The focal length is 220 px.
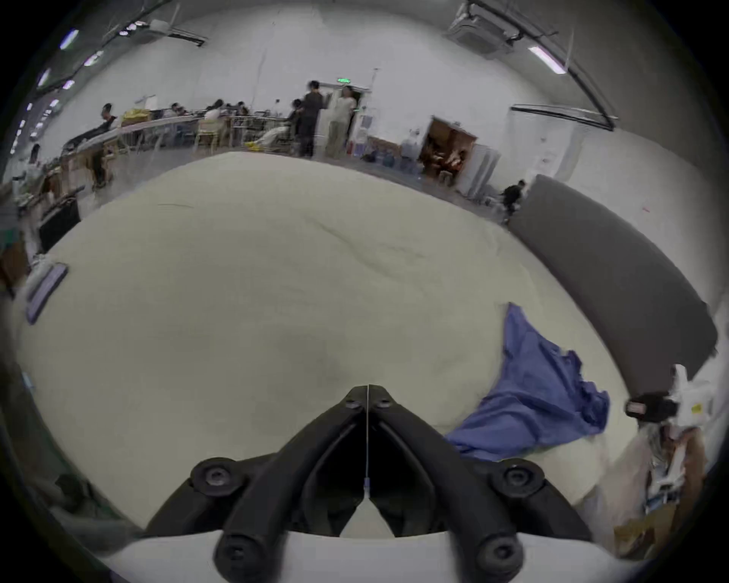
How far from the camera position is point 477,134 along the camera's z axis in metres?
5.110

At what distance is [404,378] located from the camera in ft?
0.826

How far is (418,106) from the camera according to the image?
4729 millimetres

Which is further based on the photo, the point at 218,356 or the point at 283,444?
the point at 218,356

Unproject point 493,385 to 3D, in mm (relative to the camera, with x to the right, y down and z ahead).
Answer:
(196, 143, 272)

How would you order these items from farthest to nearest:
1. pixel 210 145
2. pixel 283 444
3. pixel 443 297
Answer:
pixel 210 145 > pixel 443 297 > pixel 283 444

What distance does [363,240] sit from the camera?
482 mm

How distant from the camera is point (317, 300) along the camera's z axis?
310mm

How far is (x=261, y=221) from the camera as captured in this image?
43.2cm

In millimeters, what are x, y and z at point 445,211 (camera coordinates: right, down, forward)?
(387, -383, 943)

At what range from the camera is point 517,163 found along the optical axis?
18.027 feet

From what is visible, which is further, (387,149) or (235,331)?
(387,149)

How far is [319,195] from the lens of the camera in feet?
2.094

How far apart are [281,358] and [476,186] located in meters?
6.998

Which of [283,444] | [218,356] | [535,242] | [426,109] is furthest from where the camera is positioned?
[426,109]

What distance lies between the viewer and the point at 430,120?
4997 millimetres

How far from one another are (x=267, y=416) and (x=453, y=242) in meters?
0.678

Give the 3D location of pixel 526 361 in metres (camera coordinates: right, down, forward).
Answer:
(0.293, 0.127, 0.310)

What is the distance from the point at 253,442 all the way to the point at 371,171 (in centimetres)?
478.2

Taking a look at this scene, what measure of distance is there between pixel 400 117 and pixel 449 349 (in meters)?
7.103

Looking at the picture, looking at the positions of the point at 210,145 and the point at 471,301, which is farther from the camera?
the point at 210,145

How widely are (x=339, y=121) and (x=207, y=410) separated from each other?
16.813 ft

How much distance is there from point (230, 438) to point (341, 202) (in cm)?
64.4
